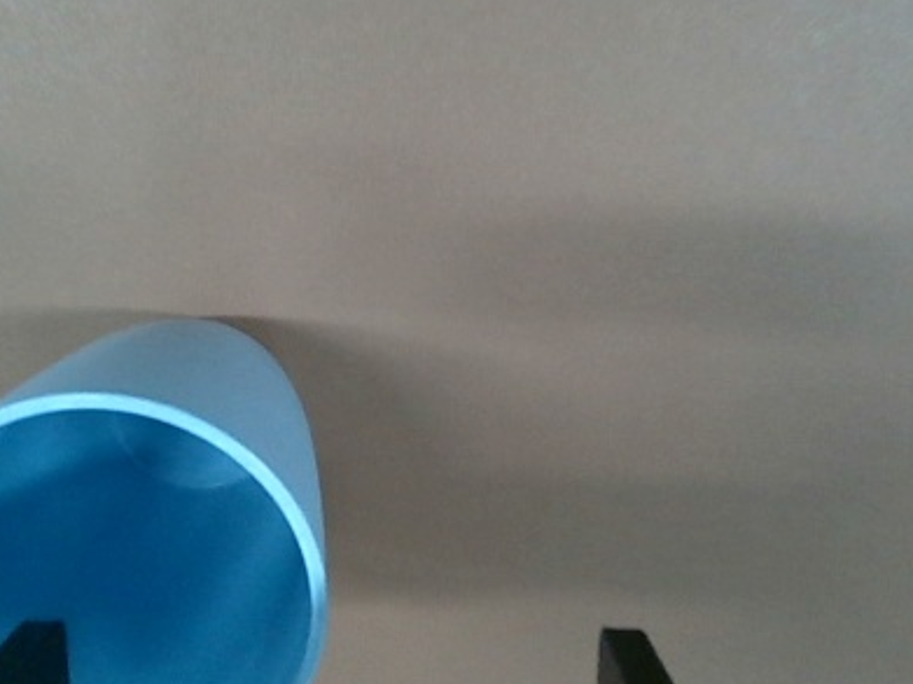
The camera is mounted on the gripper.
Does aligning the hand with the light-blue cup involve moving right?
=> No.
How much approach distance remains between the fingertips and the light-blue cup? Answer in a sentence.
=> Along the gripper's pointing direction, the light-blue cup lies ahead of the fingertips by 8.6 centimeters.
